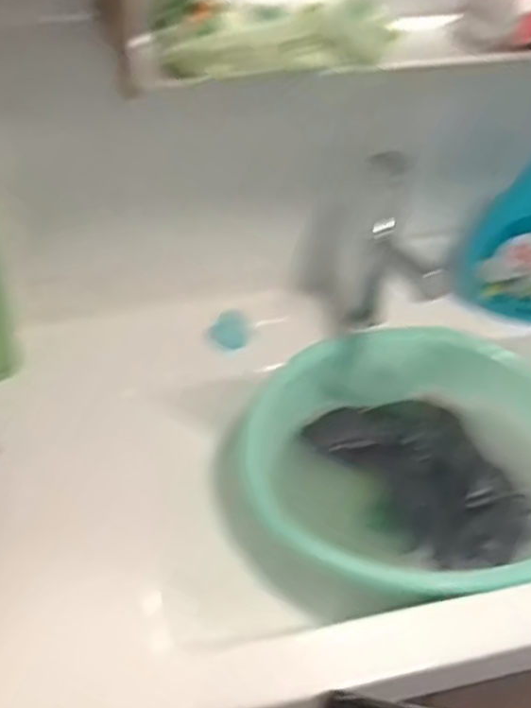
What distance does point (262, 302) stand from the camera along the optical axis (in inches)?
36.07

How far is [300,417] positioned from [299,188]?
268 millimetres

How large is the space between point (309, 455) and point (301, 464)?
15 millimetres

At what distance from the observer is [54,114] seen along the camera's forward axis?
0.717 metres

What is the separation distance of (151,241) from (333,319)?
26.7cm

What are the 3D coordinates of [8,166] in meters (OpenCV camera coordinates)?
(-0.249, -0.180, 0.714)

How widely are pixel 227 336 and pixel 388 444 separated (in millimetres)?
233

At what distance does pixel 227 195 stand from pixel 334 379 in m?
0.247

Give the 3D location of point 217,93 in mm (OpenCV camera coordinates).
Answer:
(-51, -274, 796)

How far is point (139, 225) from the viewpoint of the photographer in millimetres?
822

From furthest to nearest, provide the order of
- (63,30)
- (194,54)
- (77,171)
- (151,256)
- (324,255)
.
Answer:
(324,255), (151,256), (77,171), (63,30), (194,54)

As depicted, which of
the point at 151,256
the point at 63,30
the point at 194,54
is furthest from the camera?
the point at 151,256

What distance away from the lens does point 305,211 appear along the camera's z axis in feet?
2.903

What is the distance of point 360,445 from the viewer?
2.846ft

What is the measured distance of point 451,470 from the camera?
0.834 meters

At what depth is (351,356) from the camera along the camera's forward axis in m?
0.865

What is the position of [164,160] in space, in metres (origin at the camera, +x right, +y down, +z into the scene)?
(-0.109, -0.208, 0.803)

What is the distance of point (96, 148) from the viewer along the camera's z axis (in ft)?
2.487

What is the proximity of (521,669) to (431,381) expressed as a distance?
0.349 m

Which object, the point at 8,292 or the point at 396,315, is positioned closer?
the point at 8,292

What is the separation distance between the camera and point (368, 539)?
2.802 feet

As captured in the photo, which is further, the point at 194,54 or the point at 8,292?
the point at 8,292
